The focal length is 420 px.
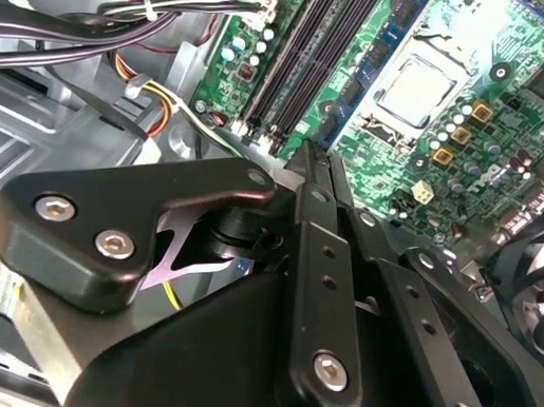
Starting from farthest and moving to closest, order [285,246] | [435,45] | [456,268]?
[456,268]
[435,45]
[285,246]

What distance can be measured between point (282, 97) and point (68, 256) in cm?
21.2

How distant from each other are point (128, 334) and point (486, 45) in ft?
0.821

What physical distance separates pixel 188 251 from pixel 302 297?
0.142 ft

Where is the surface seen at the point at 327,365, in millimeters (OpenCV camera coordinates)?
(9, 26, 67)

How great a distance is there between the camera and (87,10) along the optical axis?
269 mm

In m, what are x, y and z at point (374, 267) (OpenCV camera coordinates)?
(0.025, 0.016, 0.103)

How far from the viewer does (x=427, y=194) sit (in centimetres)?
29.9

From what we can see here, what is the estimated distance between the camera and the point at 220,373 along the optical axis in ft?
0.219

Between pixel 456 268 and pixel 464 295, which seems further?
pixel 456 268

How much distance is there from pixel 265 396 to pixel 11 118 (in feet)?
0.630

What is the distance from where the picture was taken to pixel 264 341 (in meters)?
0.076

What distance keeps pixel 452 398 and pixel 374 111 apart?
0.219 metres

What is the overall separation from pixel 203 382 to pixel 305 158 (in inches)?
4.03

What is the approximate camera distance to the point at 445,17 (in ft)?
0.758

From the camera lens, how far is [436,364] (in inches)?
2.97

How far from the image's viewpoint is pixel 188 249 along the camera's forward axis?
111mm

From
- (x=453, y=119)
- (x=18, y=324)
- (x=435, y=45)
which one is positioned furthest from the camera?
(x=453, y=119)

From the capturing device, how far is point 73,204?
8.1cm

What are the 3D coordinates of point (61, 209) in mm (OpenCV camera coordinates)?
(-39, 1, 79)

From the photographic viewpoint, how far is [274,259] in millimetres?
108

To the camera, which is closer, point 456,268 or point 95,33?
point 95,33

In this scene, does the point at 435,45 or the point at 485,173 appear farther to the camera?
the point at 485,173
